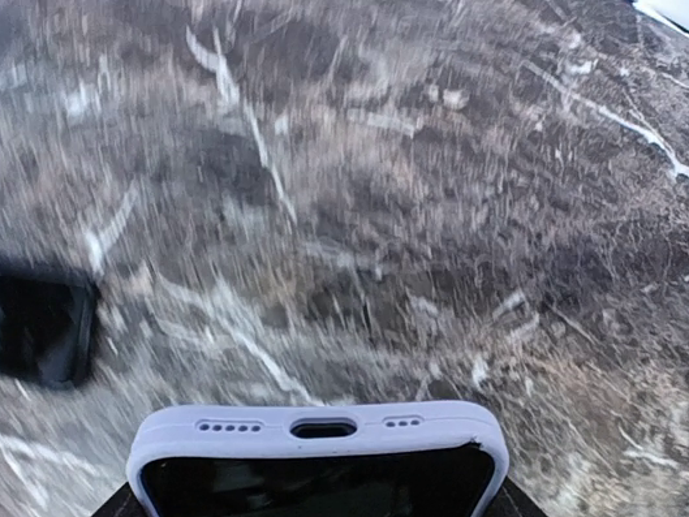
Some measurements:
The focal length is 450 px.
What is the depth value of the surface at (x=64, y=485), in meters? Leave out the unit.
0.217
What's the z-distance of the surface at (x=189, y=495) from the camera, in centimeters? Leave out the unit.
7.1
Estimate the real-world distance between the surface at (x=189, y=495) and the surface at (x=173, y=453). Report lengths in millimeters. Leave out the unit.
12
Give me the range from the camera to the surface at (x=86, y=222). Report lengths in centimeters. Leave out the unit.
25.3
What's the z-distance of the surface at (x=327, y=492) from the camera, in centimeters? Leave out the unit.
7.4
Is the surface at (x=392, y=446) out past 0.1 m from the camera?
no
